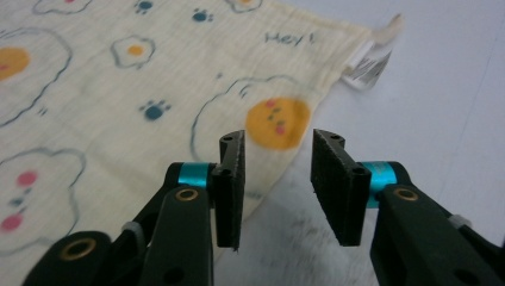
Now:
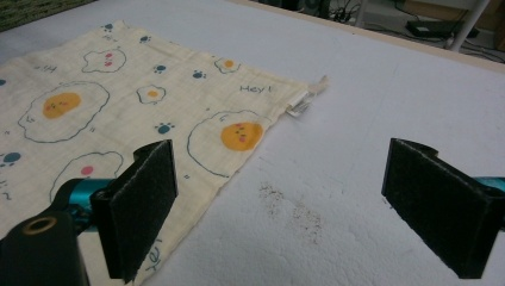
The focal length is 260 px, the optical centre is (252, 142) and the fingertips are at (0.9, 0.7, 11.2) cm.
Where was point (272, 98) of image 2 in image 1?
[316, 54]
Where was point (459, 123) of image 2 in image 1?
out of view
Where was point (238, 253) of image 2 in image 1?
out of view
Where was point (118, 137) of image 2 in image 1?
[81, 126]
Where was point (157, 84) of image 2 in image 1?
[142, 32]
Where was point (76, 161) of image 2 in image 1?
[11, 162]
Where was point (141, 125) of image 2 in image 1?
[118, 106]
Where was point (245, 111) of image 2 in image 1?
[278, 77]
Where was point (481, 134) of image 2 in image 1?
out of view
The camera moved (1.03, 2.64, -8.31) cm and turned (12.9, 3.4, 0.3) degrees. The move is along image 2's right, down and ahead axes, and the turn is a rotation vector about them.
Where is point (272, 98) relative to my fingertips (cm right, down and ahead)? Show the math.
In image 1: (316, 54)
Lens distortion: small
With the camera's turn undone = (316, 54) rotated by (-12.9, -3.4, -0.3) degrees = (297, 116)
Shift in x = 297 - 272 = 25 px
Pixels from centre = 297 - 252 = 45 px
Depth = (focal length * move right - pixels from centre * move ahead) / shift = (260 * 1.03 - 45 * (-8.31)) / 25 = (267.8 - (-373.95)) / 25 = 641.75 / 25 = 25.7 cm
Right of the camera = (x - centre x) * depth / focal length = (272 - 252) * 25.7 / 260 = 2.0 cm
Down from the camera = (y - centre y) * depth / focal length = (98 - 142) * 25.7 / 260 = -4.3 cm
From the fingertips = (right, down, depth) - fingertips = (2.0, -4.3, 25.7) - (0.9, 0.7, 11.2) = (1.1, -5.0, 14.5) cm
Between the fingers? no
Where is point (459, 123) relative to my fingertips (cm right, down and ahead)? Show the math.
In image 1: out of view, so can't triangulate
Estimated depth: about 23.6 cm
Right of the camera: about 19.0 cm
Down from the camera: about -1.8 cm
From the fingertips = (right, down, depth) - fingertips = (19.0, -1.8, 23.6) - (0.9, 0.7, 11.2) = (18.1, -2.5, 12.4) cm
Between the fingers? no
